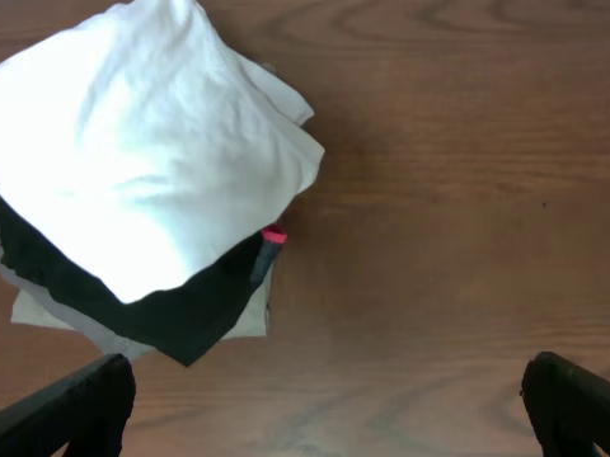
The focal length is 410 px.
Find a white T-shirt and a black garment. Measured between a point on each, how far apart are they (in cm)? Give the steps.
White T-shirt: pixel (139, 151), depth: about 28.1 cm
Black garment: pixel (176, 311), depth: about 31.1 cm
Difference in the image plane: about 11.6 cm
Depth difference = 31.1 - 28.1 = 3.0 cm
Total distance = sqrt(difference in the image plane^2 + depth difference^2) = sqrt(11.6^2 + 3.0^2) = 12.0 cm
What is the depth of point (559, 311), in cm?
42.5
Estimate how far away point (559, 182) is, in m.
0.465
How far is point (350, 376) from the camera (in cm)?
40.9
